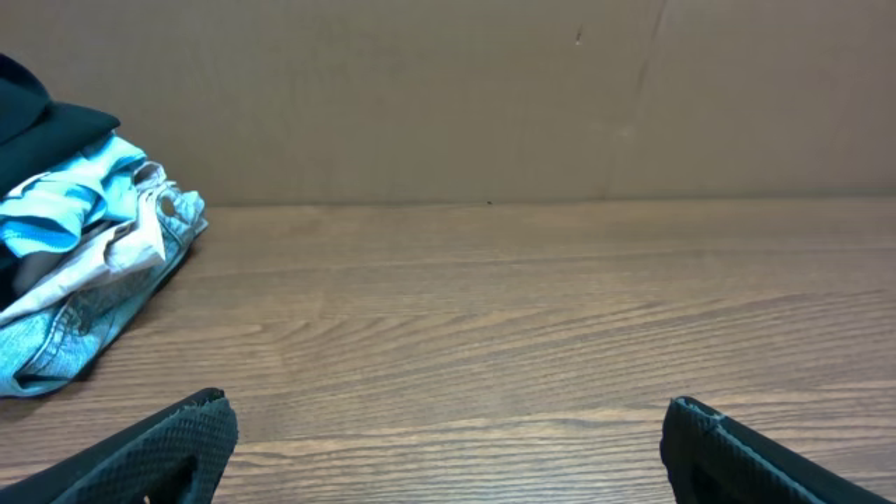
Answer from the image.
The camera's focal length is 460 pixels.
The dark fabric at (48, 128): how do the jaws need to move on all three axes to get there, in mm? Just the number. Positive means left and down and forward.
Answer: [289, -10, 260]
